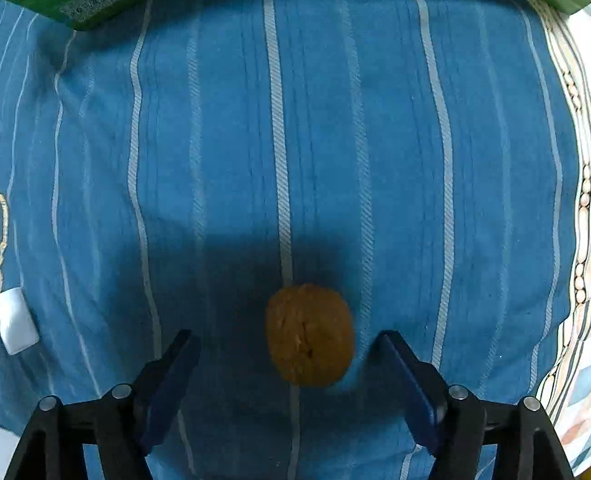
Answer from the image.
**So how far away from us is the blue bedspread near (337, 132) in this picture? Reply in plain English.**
Maybe 3.9 inches.

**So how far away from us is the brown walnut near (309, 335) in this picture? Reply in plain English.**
Maybe 3.2 inches.

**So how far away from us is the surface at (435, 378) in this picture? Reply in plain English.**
Maybe 2.8 inches.

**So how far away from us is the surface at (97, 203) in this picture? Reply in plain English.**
Maybe 4.4 inches.

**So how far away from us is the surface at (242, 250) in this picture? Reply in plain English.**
Maybe 4.2 inches.

